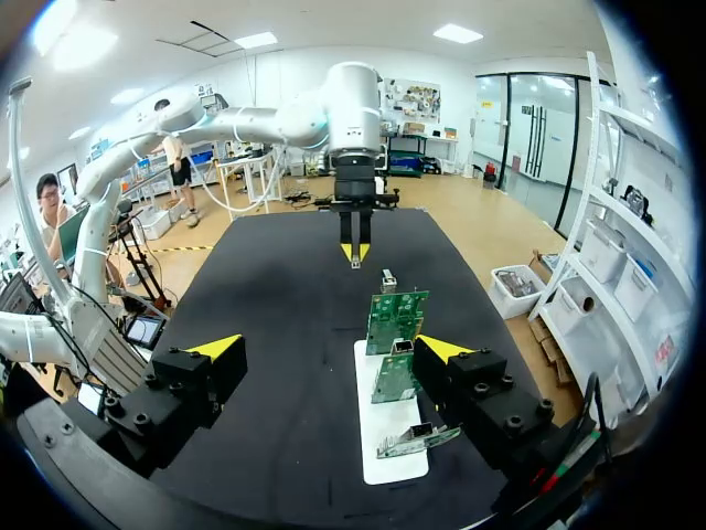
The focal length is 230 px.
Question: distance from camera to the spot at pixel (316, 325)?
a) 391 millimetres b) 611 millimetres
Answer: a) 391 millimetres

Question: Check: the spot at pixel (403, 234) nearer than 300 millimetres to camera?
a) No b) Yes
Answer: a) No

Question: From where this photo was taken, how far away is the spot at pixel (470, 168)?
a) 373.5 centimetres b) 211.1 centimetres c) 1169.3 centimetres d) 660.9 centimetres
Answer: a) 373.5 centimetres

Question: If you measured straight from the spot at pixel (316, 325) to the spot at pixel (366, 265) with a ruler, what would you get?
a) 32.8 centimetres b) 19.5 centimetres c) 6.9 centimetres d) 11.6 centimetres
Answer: b) 19.5 centimetres

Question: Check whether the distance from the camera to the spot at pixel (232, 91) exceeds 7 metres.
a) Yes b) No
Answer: b) No

